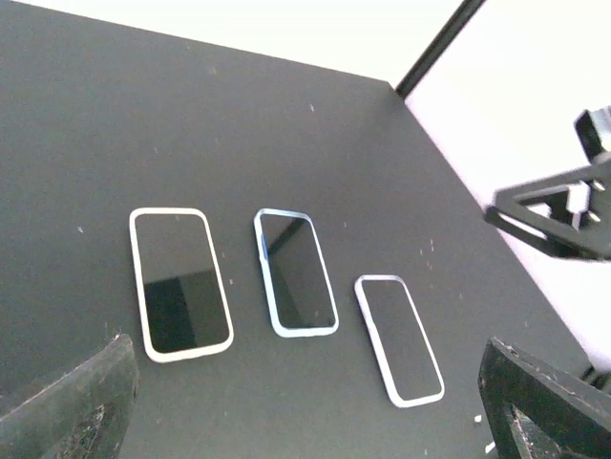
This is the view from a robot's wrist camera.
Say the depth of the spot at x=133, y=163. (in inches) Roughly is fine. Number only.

16

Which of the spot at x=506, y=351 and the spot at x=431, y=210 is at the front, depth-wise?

spot at x=506, y=351

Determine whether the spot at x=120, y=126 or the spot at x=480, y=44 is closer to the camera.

spot at x=120, y=126

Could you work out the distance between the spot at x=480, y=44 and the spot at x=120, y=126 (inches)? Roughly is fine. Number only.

29

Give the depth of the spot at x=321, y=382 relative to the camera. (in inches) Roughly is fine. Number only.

15

